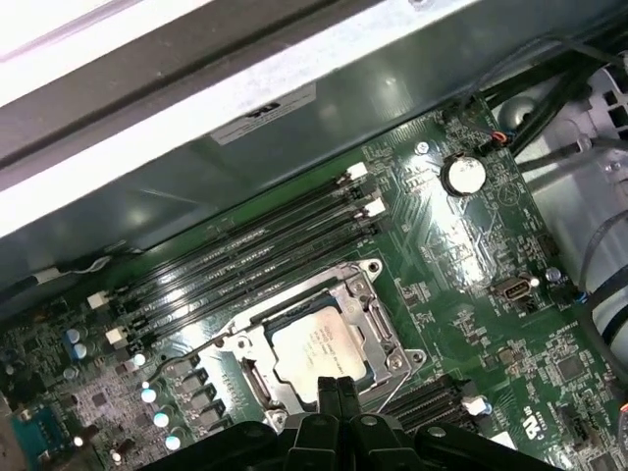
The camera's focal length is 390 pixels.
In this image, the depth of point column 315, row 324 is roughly 0.205 metres.
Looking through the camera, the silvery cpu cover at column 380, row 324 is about 0.207 metres away.
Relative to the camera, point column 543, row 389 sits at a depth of 0.215 metres.
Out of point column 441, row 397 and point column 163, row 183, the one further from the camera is point column 441, row 397.
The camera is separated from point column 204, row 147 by 0.105 metres.
